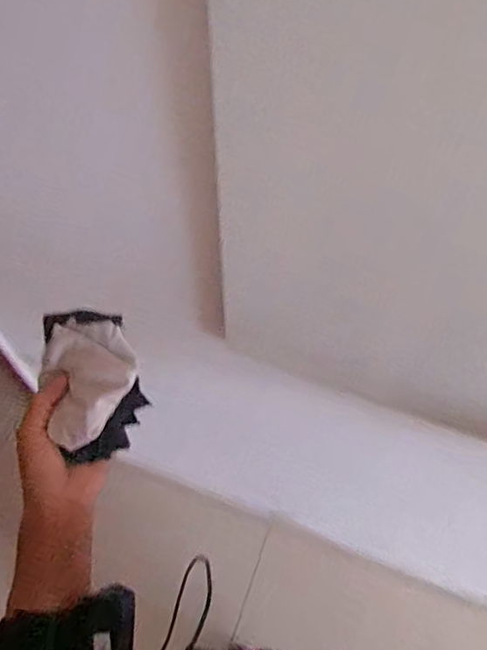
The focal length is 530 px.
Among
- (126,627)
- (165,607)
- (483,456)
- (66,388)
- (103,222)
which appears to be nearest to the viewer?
(126,627)

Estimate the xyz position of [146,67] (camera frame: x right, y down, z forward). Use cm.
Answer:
(-13.0, -34.6, 70.1)

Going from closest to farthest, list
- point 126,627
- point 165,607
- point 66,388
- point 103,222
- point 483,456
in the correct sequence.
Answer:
point 126,627 < point 66,388 < point 483,456 < point 165,607 < point 103,222

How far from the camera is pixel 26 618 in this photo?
39.4 centimetres

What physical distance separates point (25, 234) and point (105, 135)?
0.192 m

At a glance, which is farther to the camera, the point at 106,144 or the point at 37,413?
the point at 106,144

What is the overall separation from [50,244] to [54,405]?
0.436 metres

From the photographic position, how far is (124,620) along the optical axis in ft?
1.298

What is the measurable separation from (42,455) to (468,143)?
925 millimetres

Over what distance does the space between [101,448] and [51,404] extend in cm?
5.5

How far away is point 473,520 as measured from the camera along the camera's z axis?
2.135ft

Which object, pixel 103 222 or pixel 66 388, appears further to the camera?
pixel 103 222

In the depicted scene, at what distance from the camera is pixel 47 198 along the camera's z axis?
2.546ft

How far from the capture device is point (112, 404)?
0.420 metres

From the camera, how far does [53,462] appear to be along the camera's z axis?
1.389ft

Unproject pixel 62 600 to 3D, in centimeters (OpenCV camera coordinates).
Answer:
(-13.6, 20.7, 40.4)

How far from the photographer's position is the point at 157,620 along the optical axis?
2.351 ft

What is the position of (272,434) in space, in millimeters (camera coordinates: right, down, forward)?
(45, 166, 806)

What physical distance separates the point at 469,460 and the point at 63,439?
499mm

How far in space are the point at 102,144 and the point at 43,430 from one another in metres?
0.474

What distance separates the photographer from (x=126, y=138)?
764 mm

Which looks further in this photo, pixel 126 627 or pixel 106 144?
pixel 106 144

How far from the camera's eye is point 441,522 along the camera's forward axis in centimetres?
68.0
